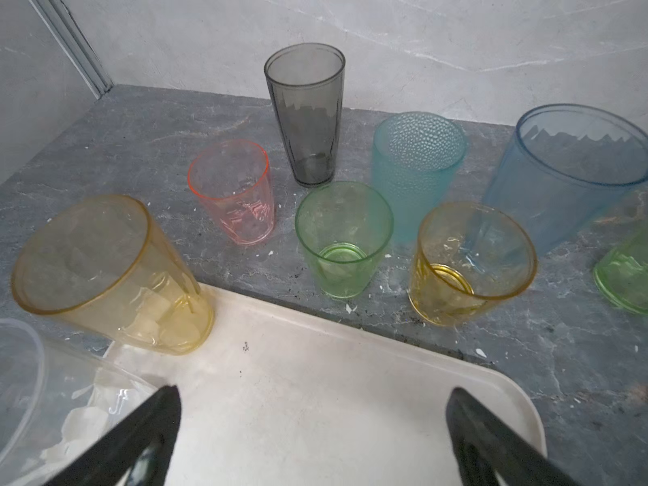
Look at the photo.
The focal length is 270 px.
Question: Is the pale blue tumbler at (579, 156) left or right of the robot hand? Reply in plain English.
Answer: The pale blue tumbler at (579, 156) lies to the gripper's right.

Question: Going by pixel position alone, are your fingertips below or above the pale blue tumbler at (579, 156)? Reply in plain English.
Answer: The fingertips appear below the pale blue tumbler at (579, 156) in the 2D image.

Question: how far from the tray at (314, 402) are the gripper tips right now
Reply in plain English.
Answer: The tray is located 16.4 cm from the end effector's fingertips.

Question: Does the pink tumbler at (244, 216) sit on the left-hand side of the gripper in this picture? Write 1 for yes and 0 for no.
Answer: 1

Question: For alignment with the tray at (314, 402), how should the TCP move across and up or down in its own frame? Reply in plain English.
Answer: In gripper coordinates, pointing the fingers straight at the tray at (314, 402) calls for a shift of 0.2 cm left and 13.5 cm down.

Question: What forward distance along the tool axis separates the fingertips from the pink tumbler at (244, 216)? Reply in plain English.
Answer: The pink tumbler at (244, 216) lies ahead of the gripper tips, along the gripper axis, by 20.0 cm.

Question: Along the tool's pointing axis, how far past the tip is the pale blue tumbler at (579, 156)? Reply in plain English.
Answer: Depth-wise, along the approach, the pale blue tumbler at (579, 156) lies in front of the fingers by 16.2 cm.

